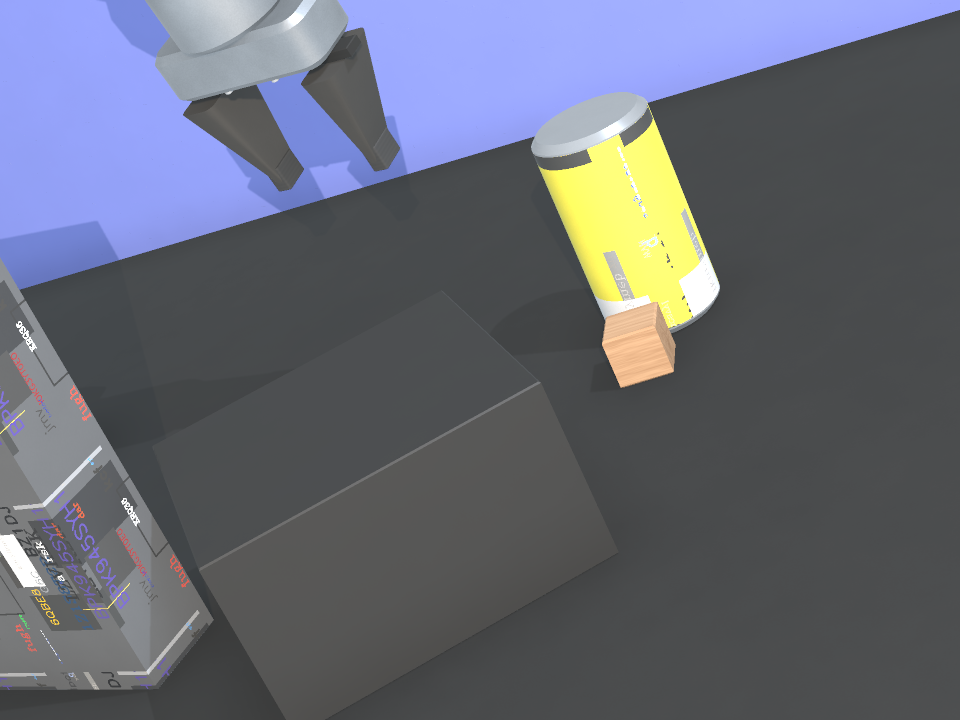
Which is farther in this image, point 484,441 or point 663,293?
point 663,293

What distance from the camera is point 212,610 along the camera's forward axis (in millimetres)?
888

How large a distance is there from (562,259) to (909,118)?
0.23 meters

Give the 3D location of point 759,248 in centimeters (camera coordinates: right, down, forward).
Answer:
(15.9, -6.4, 99.4)

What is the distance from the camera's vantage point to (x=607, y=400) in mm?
910

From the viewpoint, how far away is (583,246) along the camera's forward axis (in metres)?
0.93

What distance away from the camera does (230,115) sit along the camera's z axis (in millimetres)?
963

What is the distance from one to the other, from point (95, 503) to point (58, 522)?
24mm

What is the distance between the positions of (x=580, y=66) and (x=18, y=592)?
0.63m

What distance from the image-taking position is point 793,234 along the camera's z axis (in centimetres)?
99.2

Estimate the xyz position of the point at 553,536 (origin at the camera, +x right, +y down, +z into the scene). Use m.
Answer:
(0.032, 0.078, 0.766)

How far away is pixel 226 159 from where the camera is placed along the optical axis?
141.5 centimetres

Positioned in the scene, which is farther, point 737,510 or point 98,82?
point 98,82

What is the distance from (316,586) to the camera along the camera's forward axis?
739 mm

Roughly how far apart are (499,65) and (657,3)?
0.13 metres

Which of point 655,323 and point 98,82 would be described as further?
point 98,82

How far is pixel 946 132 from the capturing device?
1027 millimetres

